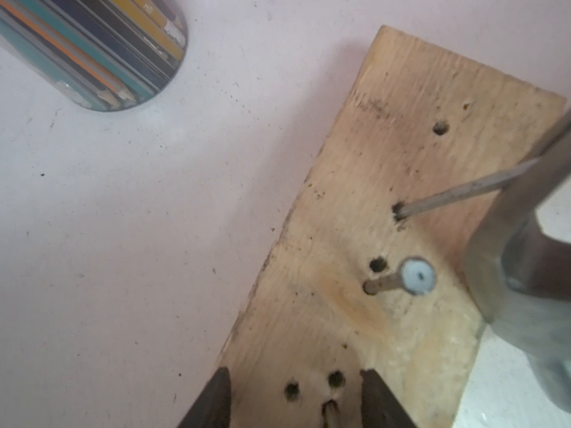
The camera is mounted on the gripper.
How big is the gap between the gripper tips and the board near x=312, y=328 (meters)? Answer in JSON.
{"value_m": 0.019}
